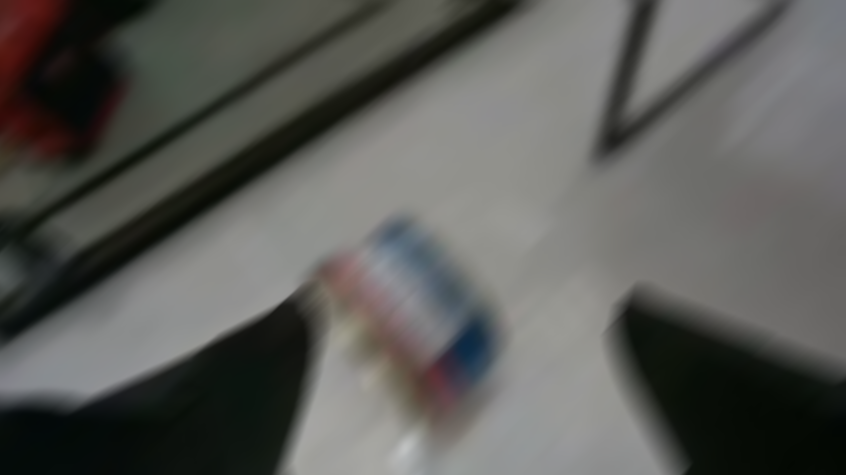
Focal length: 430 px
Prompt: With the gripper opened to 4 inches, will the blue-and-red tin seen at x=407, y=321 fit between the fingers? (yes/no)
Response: Yes.

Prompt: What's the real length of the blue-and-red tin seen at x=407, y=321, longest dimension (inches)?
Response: 2.6 inches.

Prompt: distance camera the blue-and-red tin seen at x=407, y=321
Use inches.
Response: 5.4 inches.

